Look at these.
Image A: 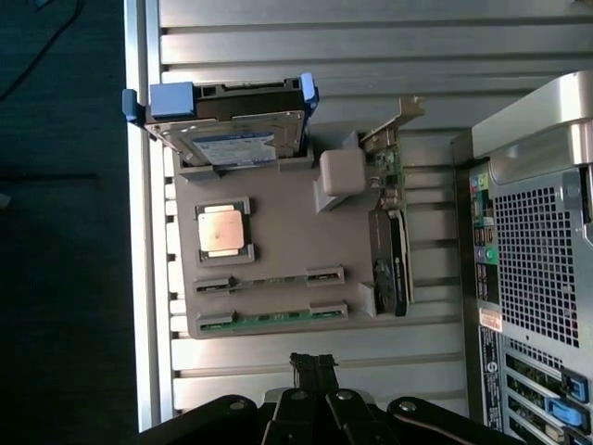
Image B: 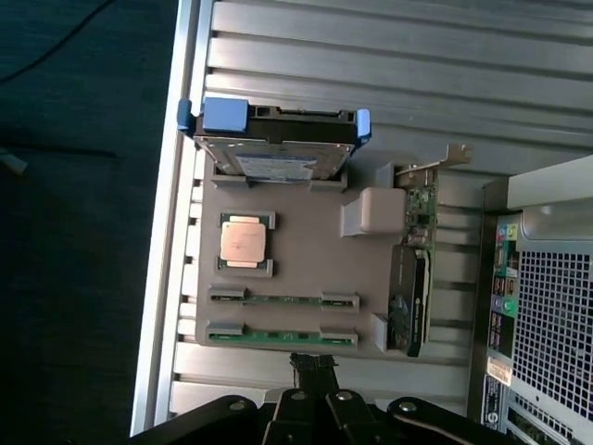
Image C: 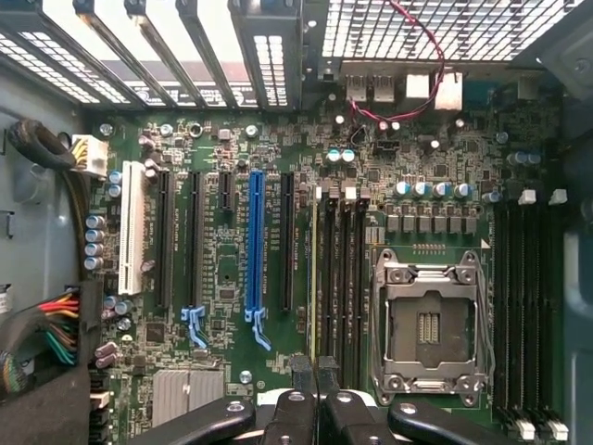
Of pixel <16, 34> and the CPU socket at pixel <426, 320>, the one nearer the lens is pixel <16, 34>.
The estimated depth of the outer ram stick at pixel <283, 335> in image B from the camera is 356 millimetres.
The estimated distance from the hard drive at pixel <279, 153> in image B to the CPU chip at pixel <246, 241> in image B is 129 millimetres.
